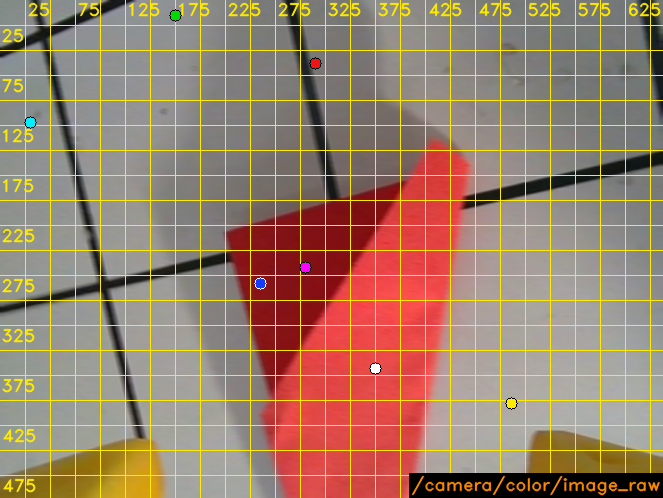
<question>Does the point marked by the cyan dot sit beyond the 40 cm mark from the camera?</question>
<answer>no</answer>
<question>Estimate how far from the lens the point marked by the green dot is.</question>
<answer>18.7 cm</answer>
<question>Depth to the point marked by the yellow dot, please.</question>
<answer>16.3 cm</answer>
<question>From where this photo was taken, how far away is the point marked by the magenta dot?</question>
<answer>17.4 cm</answer>
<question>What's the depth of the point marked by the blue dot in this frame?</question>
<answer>18.0 cm</answer>
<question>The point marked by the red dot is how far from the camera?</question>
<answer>17.4 cm</answer>
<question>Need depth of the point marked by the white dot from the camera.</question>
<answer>16.2 cm</answer>
